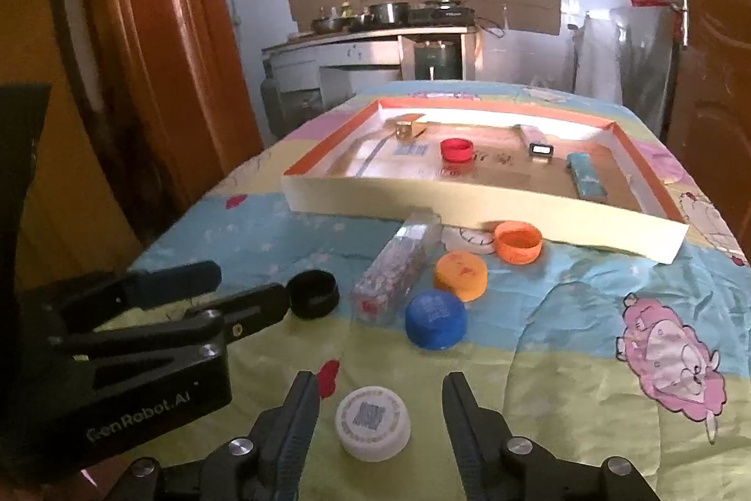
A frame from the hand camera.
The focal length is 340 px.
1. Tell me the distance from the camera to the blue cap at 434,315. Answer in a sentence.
The camera depth at the blue cap at 434,315 is 6.2 inches.
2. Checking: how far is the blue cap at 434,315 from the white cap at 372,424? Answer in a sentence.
The distance from the blue cap at 434,315 to the white cap at 372,424 is 2.4 inches.
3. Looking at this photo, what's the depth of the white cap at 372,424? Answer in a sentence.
The distance between the lens and the white cap at 372,424 is 4.6 inches.
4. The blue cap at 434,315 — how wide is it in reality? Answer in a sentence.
Edge to edge, the blue cap at 434,315 spans 1.1 inches.
